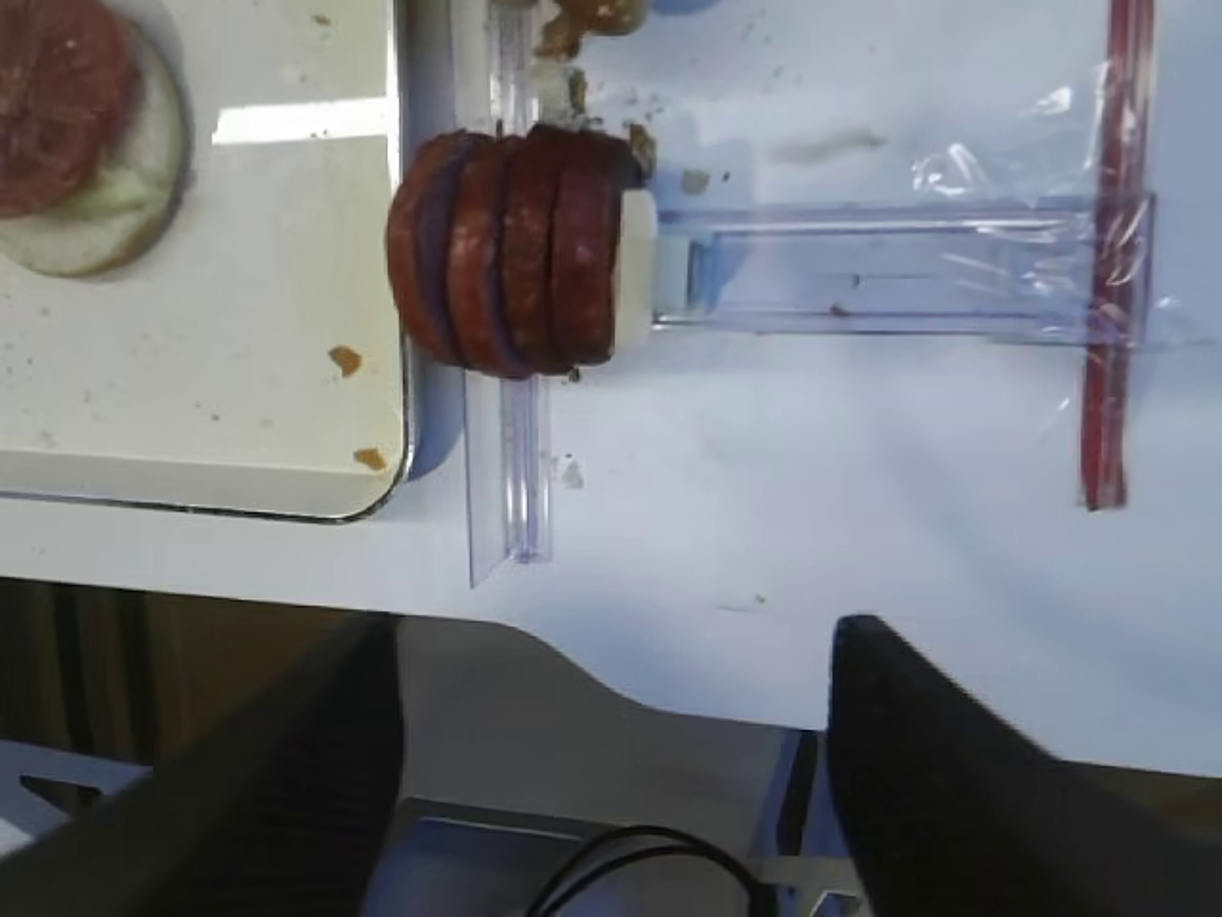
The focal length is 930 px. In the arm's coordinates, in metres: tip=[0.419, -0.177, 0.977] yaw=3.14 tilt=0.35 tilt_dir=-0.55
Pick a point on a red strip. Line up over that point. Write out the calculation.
Red strip: at (1121, 285)
Where the gripper would land: (776, 435)
Error right in the image ≈ 0.087 m
Error up in the image ≈ 0.045 m
Image right, in the arm's axes = (cos(yaw), sin(yaw)) = (cos(3.14), sin(3.14)) = (-1.000, 0.002)
Image up, in the arm's axes = (-sin(yaw), cos(yaw)) = (-0.002, -1.000)
Move = error right * image right + error up * image up = 0.087 * (-1.000, 0.002) + 0.045 * (-0.002, -1.000) = (-0.087, -0.045) m
New position = tip + move = (0.419, -0.177) + (-0.087, -0.045) = (0.332, -0.222) m
Length of the move = sqrt((-0.087)^2 + (-0.045)^2) = 0.098 m
Lined up to begin with (within 0.02 m)? 0.098 >= 0.02, so no
